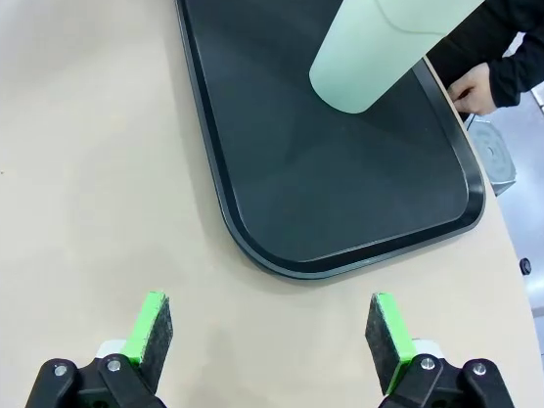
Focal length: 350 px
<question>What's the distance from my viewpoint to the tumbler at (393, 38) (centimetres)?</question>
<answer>I'd estimate 21.8 centimetres.</answer>
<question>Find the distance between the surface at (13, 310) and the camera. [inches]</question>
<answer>7.0 inches, roughly.</answer>
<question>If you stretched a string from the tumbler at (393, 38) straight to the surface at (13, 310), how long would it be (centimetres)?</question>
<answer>Straight line: 31.6 centimetres.</answer>
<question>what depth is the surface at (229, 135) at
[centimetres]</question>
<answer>The camera is 26.3 centimetres from the surface at (229, 135).</answer>
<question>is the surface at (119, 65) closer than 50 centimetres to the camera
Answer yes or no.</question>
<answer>Yes</answer>
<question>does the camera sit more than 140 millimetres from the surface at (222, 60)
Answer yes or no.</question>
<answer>Yes</answer>
